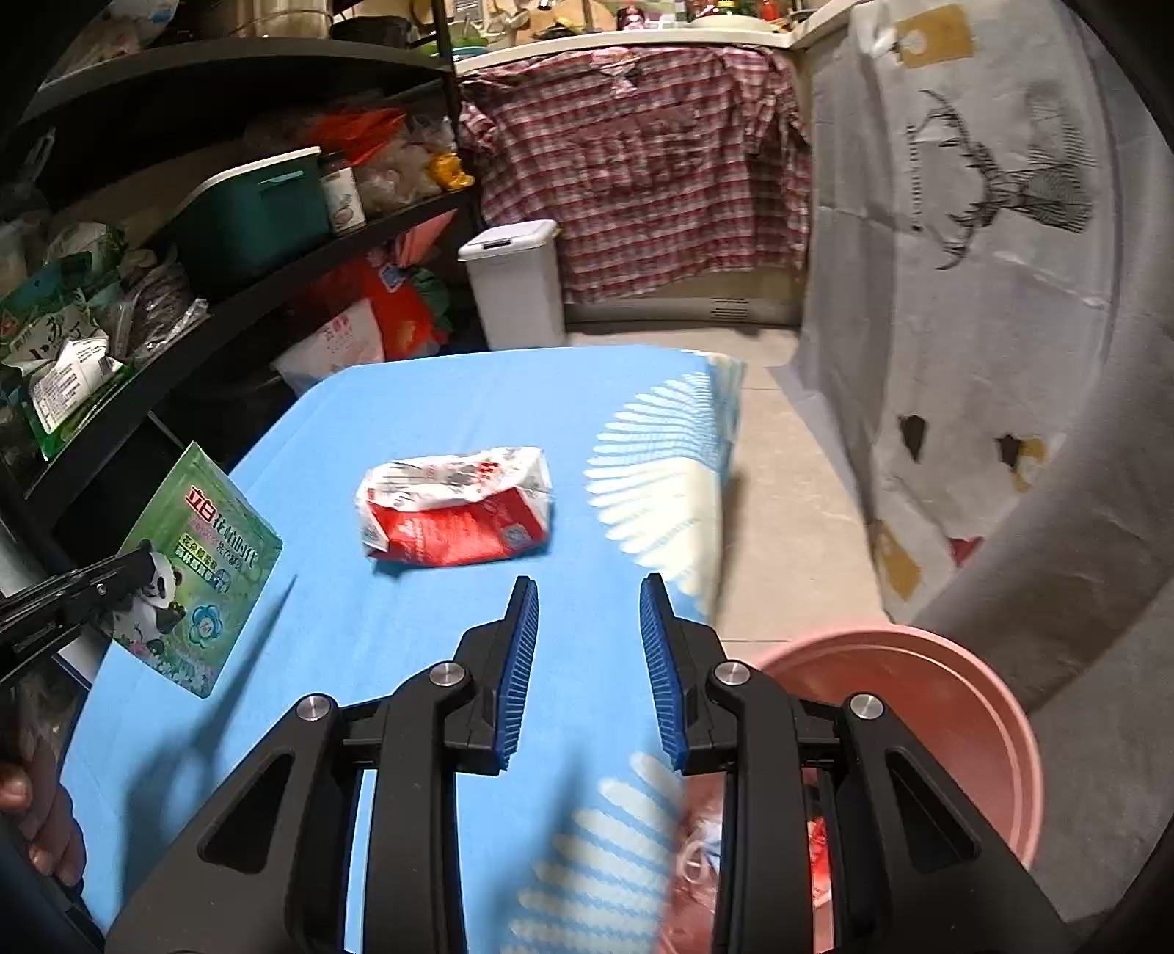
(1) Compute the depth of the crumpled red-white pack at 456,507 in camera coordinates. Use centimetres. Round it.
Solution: 27 centimetres
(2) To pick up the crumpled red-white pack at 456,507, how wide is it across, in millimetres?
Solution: 69 millimetres
